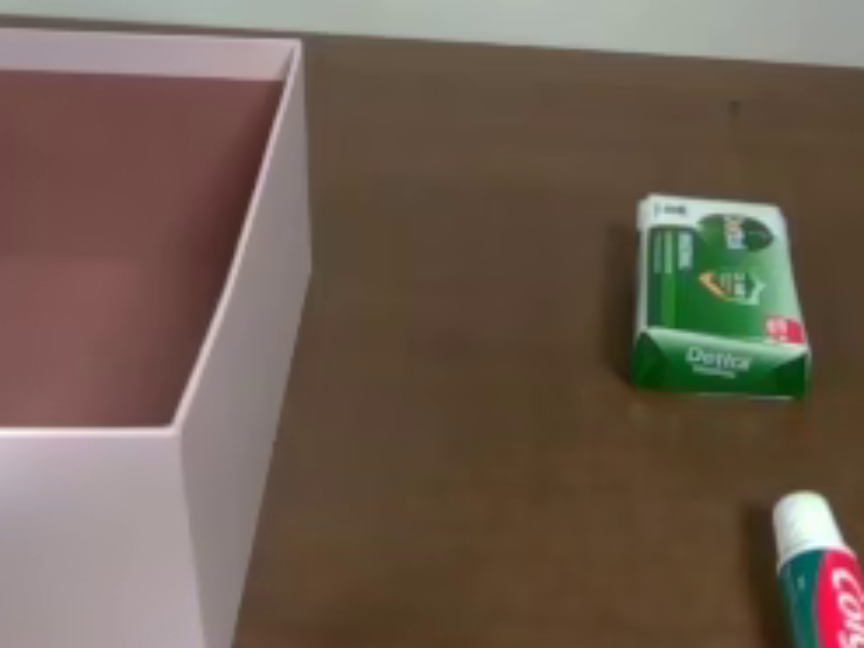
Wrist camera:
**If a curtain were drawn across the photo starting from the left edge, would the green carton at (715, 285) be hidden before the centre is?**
No

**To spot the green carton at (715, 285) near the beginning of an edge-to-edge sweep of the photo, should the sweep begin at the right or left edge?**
Right

